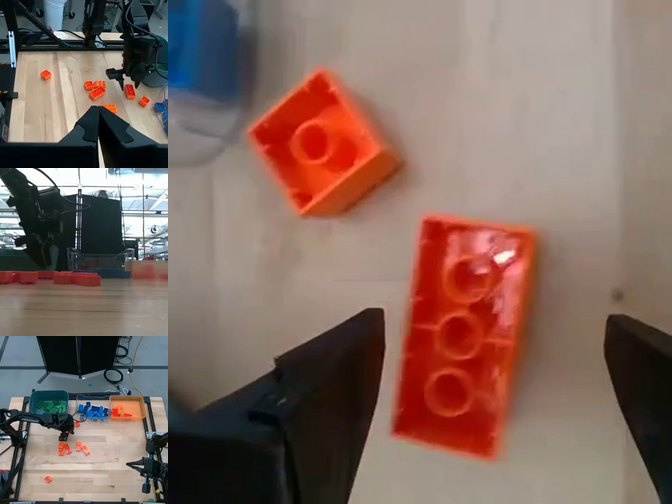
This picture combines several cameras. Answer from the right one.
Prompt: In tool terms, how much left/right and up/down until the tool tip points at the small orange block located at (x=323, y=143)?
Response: left: 5.2 centimetres, up: 4.1 centimetres

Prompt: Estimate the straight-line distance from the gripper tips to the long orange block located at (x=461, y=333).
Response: 2.3 centimetres

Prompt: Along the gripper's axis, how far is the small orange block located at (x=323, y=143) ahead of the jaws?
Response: 4.5 centimetres

